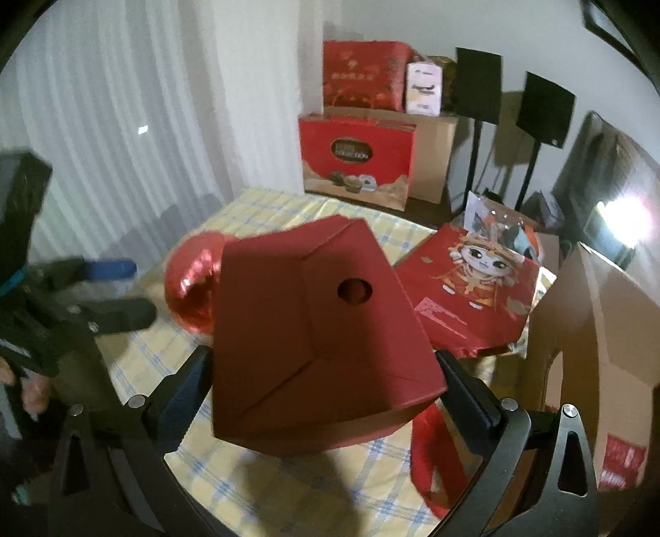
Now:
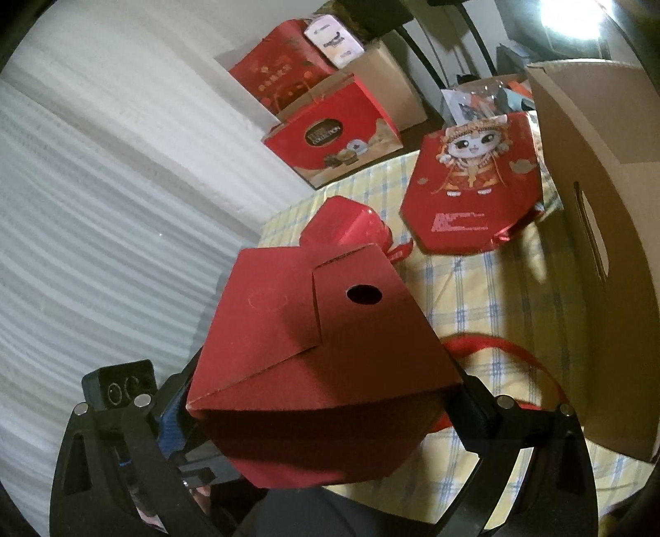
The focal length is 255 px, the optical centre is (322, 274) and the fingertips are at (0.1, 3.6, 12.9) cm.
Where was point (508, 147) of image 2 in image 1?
[513, 283]
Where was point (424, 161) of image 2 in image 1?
[435, 243]
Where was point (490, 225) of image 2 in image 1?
[467, 336]
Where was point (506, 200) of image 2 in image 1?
[490, 324]
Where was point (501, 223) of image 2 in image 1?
[477, 341]
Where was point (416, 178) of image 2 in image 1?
[421, 253]
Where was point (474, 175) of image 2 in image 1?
[473, 286]
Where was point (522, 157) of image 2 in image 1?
[520, 299]
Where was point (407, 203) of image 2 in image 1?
[402, 269]
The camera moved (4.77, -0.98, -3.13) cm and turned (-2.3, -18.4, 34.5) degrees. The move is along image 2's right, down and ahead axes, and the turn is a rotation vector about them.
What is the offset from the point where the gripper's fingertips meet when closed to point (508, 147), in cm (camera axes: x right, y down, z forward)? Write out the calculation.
Same point in image 1: (513, 283)
Lens distortion: large, but it has little effect on this depth
Without the rotation = (513, 283) rotated by (2.3, 18.4, -34.5) degrees = (637, 91)
Parallax in x = 637 - 508 = 129 px
Pixels from centre = 637 - 322 = 315 px
Depth = (focal length * move right - pixels from centre * move ahead) / parallax = (255 * 4.77 - 315 * (-3.13)) / 129 = (1216.35 - (-985.95)) / 129 = 2202.3 / 129 = 17.1 cm
Right of the camera: about 17.6 cm
Down from the camera: about -12.1 cm
From the fingertips = (right, down, depth) - fingertips = (17.6, -12.1, 17.1) - (0.1, 3.6, 12.9) = (17.5, -15.7, 4.2) cm
Would the fingertips close on that exact spot? no
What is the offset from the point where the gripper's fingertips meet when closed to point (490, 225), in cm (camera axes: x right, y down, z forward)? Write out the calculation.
Same point in image 1: (467, 336)
Lens distortion: large, but it has little effect on this depth
Without the rotation = (467, 336) rotated by (2.3, 18.4, -34.5) degrees = (611, 193)
Parallax in x = 611 - 490 = 121 px
Pixels from centre = 611 - 322 = 289 px
Depth = (focal length * move right - pixels from centre * move ahead) / parallax = (255 * 4.77 - 289 * (-3.13)) / 121 = (1216.35 - (-904.57)) / 121 = 2120.92 / 121 = 17.5 cm
Right of the camera: about 13.8 cm
Down from the camera: about -4.1 cm
From the fingertips = (right, down, depth) - fingertips = (13.8, -4.1, 17.5) - (0.1, 3.6, 12.9) = (13.7, -7.7, 4.6) cm
Would the fingertips close on that exact spot? no
